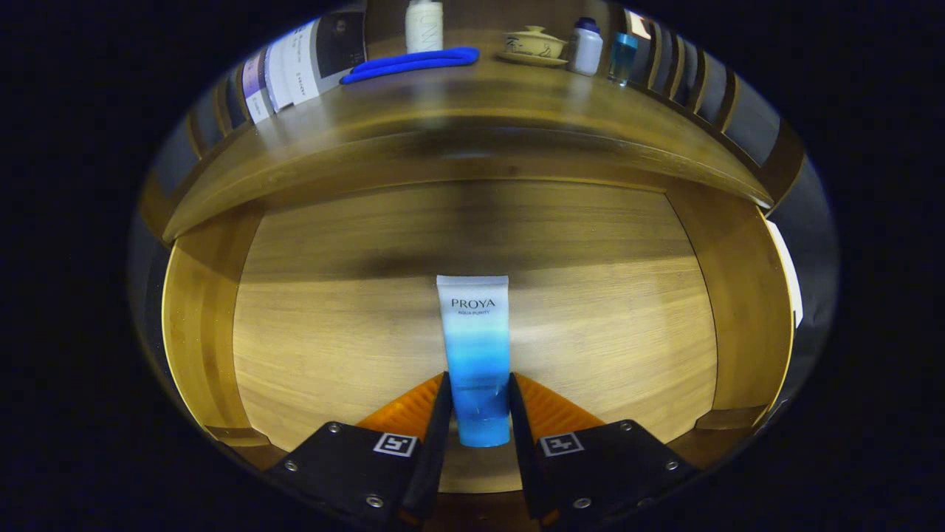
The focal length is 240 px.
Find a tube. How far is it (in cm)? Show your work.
Pixel: (476, 355)
Endpoints: (446, 362), (510, 359)
Size in pixels = sqrt((510 - 446)^2 + (362 - 359)^2) = 64 px
Actual size ≈ 3.6 cm
Distance = focal length * actual size / size in pixels = 240 * 3.6 / 64 = 13.5 cm
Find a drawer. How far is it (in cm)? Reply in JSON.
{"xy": [310, 325], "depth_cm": 15.3}
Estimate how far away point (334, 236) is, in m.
0.18
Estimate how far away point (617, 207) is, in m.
0.19
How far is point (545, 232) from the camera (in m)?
0.18
